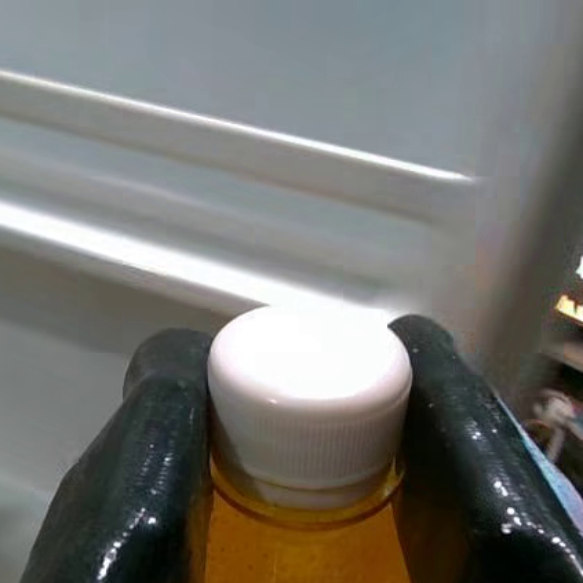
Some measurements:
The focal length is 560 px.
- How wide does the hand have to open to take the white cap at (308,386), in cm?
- about 2.5 cm
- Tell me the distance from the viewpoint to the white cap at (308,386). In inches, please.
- about 2.8 in
